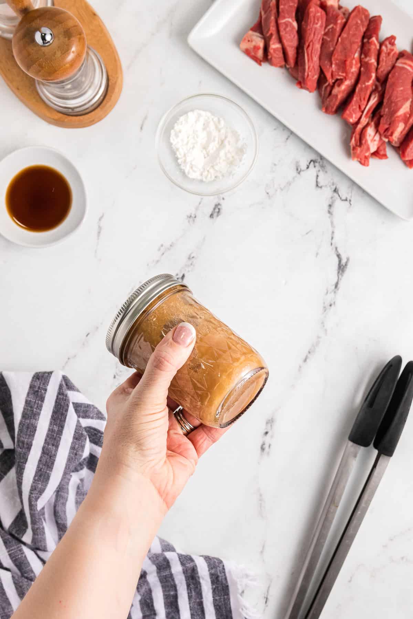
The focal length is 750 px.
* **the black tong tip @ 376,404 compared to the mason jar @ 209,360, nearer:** mason jar
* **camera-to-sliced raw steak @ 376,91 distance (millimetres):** 697
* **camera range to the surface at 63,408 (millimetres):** 690
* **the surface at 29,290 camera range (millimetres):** 711
